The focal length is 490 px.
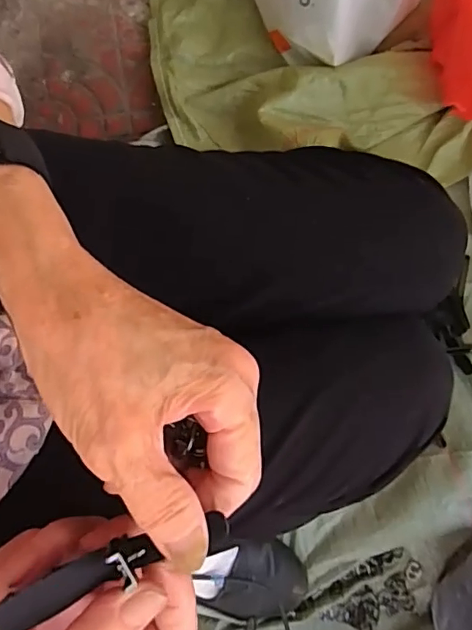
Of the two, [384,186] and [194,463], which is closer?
[194,463]

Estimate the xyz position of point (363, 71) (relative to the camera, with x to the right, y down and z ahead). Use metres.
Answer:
(0.195, -0.374, 0.696)

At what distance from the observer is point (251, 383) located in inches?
7.96

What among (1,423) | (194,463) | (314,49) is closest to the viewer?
(194,463)

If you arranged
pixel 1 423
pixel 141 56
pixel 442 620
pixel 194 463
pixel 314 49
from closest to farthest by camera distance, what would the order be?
1. pixel 194 463
2. pixel 1 423
3. pixel 442 620
4. pixel 314 49
5. pixel 141 56

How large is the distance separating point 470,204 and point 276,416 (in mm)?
595

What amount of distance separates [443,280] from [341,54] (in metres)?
0.528

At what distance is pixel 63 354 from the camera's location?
0.574 ft

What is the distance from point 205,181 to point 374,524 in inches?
20.62

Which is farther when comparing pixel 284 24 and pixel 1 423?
pixel 284 24

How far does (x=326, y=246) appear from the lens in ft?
0.992

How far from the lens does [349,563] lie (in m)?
0.653

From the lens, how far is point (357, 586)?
655 millimetres

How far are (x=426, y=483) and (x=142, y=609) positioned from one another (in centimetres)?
53.2

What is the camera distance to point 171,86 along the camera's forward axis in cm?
71.3

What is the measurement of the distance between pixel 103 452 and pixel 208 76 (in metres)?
0.696

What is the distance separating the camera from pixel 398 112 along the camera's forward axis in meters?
0.720

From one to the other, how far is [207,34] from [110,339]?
735 millimetres

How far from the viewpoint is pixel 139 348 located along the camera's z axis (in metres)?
0.185

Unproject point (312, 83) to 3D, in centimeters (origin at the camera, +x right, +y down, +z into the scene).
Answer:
(11.7, -35.3, 69.8)

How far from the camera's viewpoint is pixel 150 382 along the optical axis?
18.5cm

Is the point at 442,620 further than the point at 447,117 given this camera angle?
No

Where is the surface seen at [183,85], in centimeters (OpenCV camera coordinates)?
(-8.0, -35.4, 71.4)
